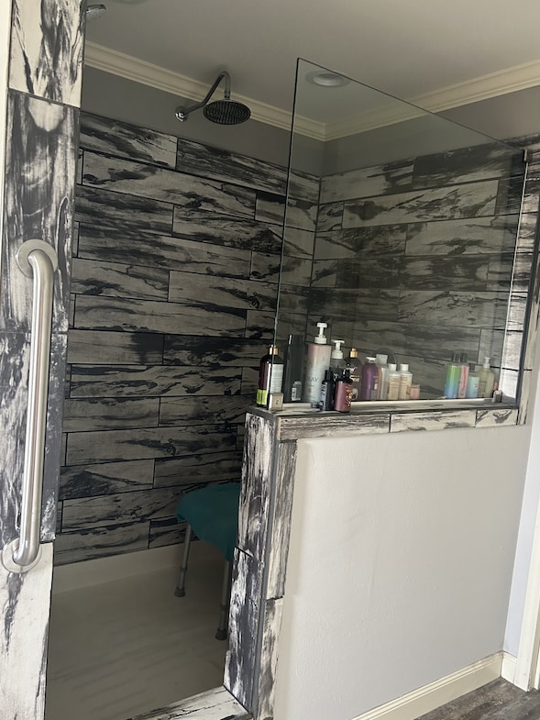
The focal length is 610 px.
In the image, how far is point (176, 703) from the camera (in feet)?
5.29

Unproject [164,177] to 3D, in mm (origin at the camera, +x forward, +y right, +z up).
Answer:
(2664, -458, 792)

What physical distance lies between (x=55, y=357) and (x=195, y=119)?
1.85 m

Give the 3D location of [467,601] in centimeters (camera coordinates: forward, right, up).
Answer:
(220, 71, -87)

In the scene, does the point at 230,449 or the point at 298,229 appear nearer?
the point at 298,229

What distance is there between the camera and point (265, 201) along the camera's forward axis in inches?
119

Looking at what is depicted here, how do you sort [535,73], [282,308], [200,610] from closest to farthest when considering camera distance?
[282,308]
[535,73]
[200,610]

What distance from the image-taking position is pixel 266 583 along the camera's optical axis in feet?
5.19

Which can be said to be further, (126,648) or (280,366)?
(126,648)

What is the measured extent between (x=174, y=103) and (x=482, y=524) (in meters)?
2.10

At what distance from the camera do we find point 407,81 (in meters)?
2.35

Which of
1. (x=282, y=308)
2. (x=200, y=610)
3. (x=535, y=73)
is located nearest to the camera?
(x=282, y=308)

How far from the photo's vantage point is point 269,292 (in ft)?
10.1

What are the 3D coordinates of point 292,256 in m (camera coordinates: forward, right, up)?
(1.64, 0.06, 0.28)

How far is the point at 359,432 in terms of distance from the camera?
5.75 ft

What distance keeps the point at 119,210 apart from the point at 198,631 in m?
1.75

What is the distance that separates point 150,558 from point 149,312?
115cm

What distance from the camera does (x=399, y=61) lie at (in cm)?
219

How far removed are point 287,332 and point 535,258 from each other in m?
1.10

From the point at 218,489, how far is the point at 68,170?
5.64 ft

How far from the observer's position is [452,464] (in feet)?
6.75

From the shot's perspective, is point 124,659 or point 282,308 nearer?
point 282,308

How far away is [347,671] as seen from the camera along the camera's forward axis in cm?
185
